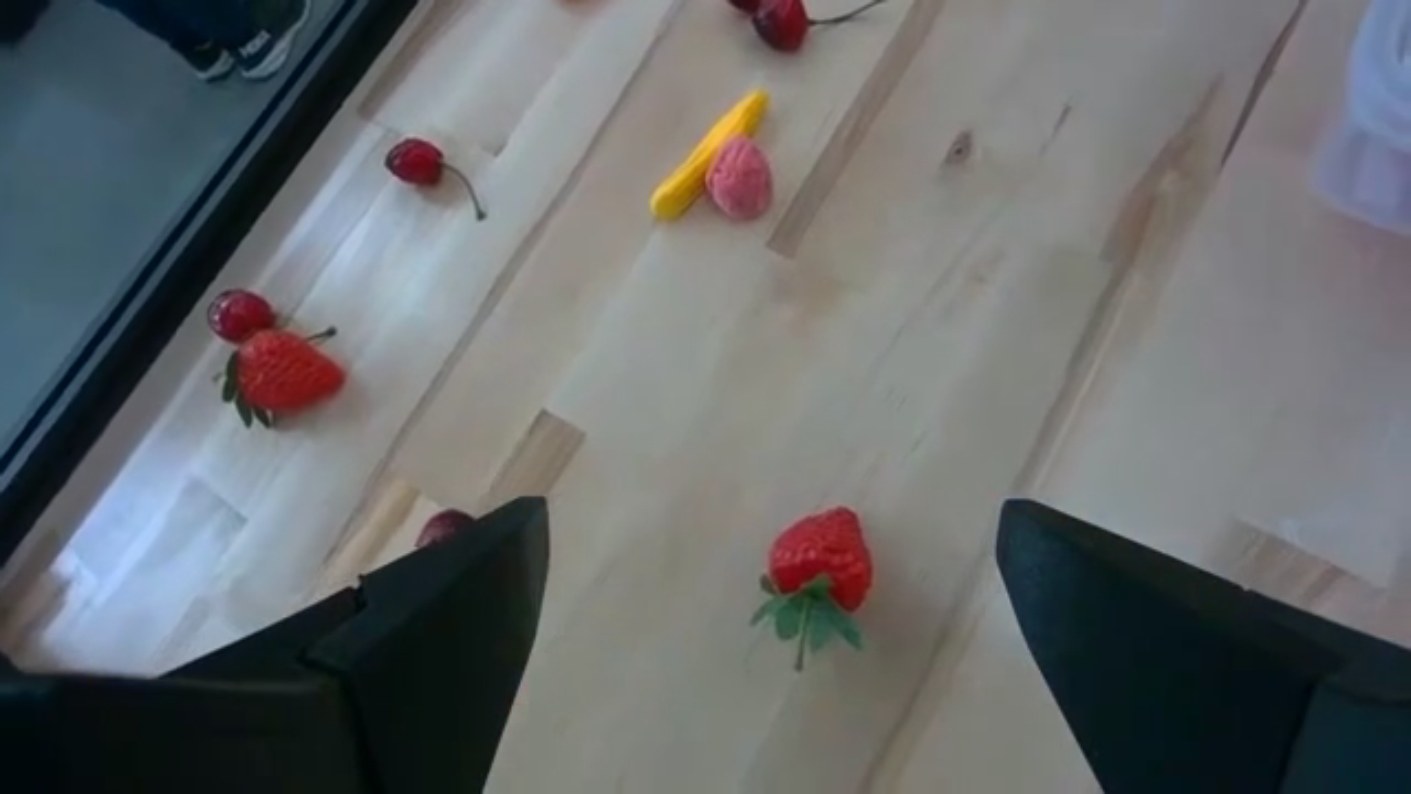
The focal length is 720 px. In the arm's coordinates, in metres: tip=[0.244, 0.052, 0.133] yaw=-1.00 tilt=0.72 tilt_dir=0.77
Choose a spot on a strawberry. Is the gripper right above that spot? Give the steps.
Strawberry: at (821, 561)
Spot straight below the gripper: (809, 596)
Gap right in the picture ≈ 0.004 m
Gap up in the picture ≈ 0.009 m
Picture right, in the arm's axes = (cos(yaw), sin(yaw)) = (cos(-1.00), sin(-1.00)) = (0.540, -0.841)
Picture up, in the arm's axes = (-sin(yaw), cos(yaw)) = (0.841, 0.540)
Move = gap right · picture right + gap up · picture up = 0.004 · (0.540, -0.841) + 0.009 · (0.841, 0.540) = (0.010, 0.001) m
Goal = tip + move = (0.244, 0.052) + (0.010, 0.001) = (0.254, 0.053) m
Distance to move = √(0.010² + 0.001²) = 0.010 m
Lined up (within 0.02 m)? 0.010 < 0.02, so yes
